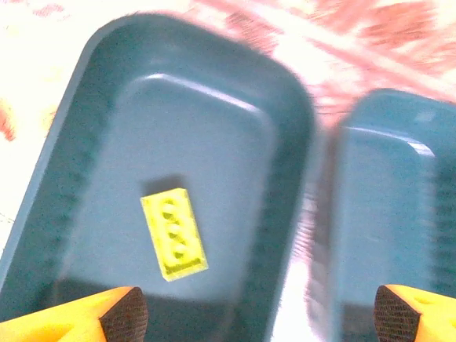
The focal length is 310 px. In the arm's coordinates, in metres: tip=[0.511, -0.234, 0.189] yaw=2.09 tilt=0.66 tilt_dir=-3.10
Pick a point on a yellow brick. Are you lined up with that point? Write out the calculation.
Yellow brick: pixel (174, 238)
Spot straight below the gripper: (193, 256)
Offset right in the image ≈ -0.014 m
Offset up in the image ≈ 0.014 m
Image right, in the arm's axes = (cos(yaw), sin(yaw)) = (cos(2.09), sin(2.09)) = (-0.496, 0.868)
Image up, in the arm's axes = (-sin(yaw), cos(yaw)) = (-0.868, -0.496)
Move = offset right · image right + offset up · image up = -0.014 · (-0.496, 0.868) + 0.014 · (-0.868, -0.496) = (-0.005, -0.019) m
New position = tip + move = (0.511, -0.234) + (-0.005, -0.019) = (0.506, -0.253) m
Length of the move = √((-0.005)² + (-0.019)²) = 0.01965 m
Lined up (within 0.02 m)? 0.01965 < 0.02, so yes
